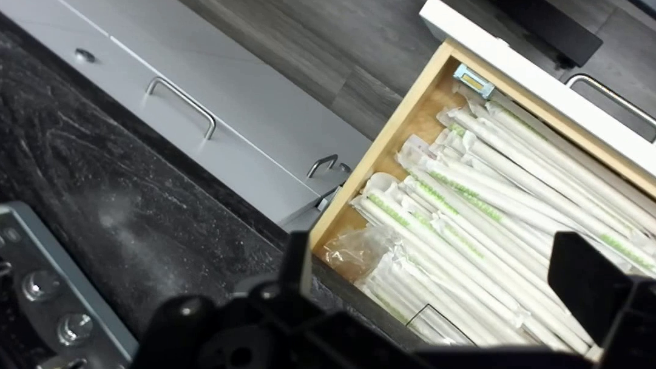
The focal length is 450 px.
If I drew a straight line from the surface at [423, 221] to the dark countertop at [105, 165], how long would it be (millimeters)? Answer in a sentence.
I'd say 343 millimetres.
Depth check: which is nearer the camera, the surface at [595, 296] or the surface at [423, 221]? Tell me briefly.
the surface at [595, 296]
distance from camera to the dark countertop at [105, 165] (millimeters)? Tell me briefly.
465 millimetres from the camera.
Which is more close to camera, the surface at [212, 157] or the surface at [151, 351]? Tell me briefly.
the surface at [151, 351]
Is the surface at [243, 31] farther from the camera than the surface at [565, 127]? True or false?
true
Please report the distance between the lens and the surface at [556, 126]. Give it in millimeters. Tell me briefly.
About 404 millimetres.
